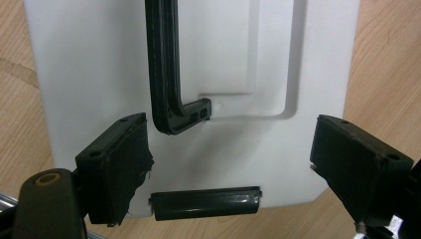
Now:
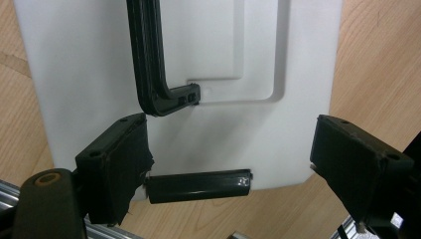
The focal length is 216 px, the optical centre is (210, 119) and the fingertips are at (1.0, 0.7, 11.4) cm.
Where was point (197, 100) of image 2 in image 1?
[208, 116]
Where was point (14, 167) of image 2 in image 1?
[13, 179]
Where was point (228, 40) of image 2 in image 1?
[242, 55]
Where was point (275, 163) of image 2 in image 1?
[285, 181]
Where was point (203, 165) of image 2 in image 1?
[210, 182]
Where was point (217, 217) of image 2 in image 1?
[222, 233]
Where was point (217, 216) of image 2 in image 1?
[222, 232]
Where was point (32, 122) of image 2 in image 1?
[35, 133]
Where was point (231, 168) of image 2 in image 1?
[240, 185]
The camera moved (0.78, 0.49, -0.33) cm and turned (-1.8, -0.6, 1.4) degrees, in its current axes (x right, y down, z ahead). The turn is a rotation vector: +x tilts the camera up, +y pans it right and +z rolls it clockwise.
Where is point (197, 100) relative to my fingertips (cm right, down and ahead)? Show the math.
In image 1: (208, 116)
Lens distortion: small
With the camera's turn undone = (208, 116) rotated by (1.8, 0.6, -1.4) degrees = (210, 109)
Parallax in x = 210 - 197 = 13 px
Pixels from centre = 210 - 210 = 0 px
Depth = (focal length * move right - pixels from centre * move ahead) / parallax = (216 * 0.78 - 0 * (-0.33)) / 13 = (168.48 - 0) / 13 = 168.48 / 13 = 13.0 cm
Right of the camera = (x - centre x) * depth / focal length = (197 - 210) * 13.0 / 216 = -0.8 cm
Down from the camera = (y - centre y) * depth / focal length = (100 - 119) * 13.0 / 216 = -1.1 cm
From the fingertips = (right, down, depth) - fingertips = (-0.8, -1.1, 13.0) - (1.0, 0.7, 11.4) = (-1.8, -1.8, 1.6) cm
Would closing now pinch that exact spot? no
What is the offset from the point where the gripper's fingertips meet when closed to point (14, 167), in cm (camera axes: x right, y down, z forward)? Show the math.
In image 1: (13, 179)
Lens distortion: small
With the camera's turn undone = (13, 179) rotated by (1.8, 0.6, -1.4) degrees = (20, 176)
Parallax in y = 176 - 167 = 9 px, too small to triangulate
Depth by eye ~ 15.0 cm
Right of the camera ~ -13.8 cm
Down from the camera ~ 3.4 cm
From the fingertips = (right, down, depth) - fingertips = (-13.8, 3.4, 15.0) - (1.0, 0.7, 11.4) = (-14.8, 2.7, 3.6) cm
Would closing now pinch that exact spot? no
